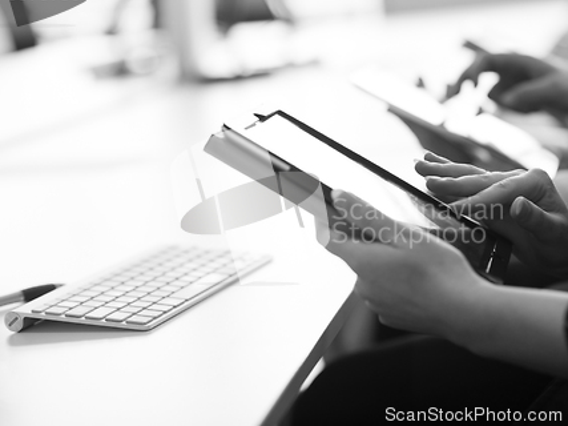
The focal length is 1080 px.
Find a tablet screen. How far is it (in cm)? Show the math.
Location: (367, 184)
Opposite edges: (256, 125), (490, 250)
Size in pixels = √((490 − 256)² + (250 − 125)²) = 265 px
Physical size ≈ 20.3 cm
Distance from the camera = focal length × physical size ÷ size in pixels = 1080 × 20.3 ÷ 265 = 82.7 cm
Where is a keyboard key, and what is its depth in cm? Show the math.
Location: (190, 290)
Opposite edges: (172, 296), (210, 285)
Size in pixels = √((210 − 172)² + (296 − 285)²) = 40 px
Physical size ≈ 3.2 cm
Distance from the camera = focal length × physical size ÷ size in pixels = 1080 × 3.2 ÷ 40 = 86.4 cm
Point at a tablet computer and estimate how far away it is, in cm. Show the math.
Location: (351, 172)
Opposite edges: (224, 129), (508, 254)
Size in pixels = √((508 − 224)² + (254 − 129)²) = 310 px
Physical size ≈ 23.6 cm
Distance from the camera = focal length × physical size ÷ size in pixels = 1080 × 23.6 ÷ 310 = 82.2 cm
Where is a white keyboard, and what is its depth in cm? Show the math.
Location: (141, 289)
Opposite edges: (5, 324), (269, 257)
Size in pixels = √((269 − 5)² + (324 − 257)²) = 272 px
Physical size ≈ 21.8 cm
Distance from the camera = focal length × physical size ÷ size in pixels = 1080 × 21.8 ÷ 272 = 86.6 cm
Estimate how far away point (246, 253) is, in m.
0.95
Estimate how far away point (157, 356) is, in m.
0.77
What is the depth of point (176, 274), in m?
0.90
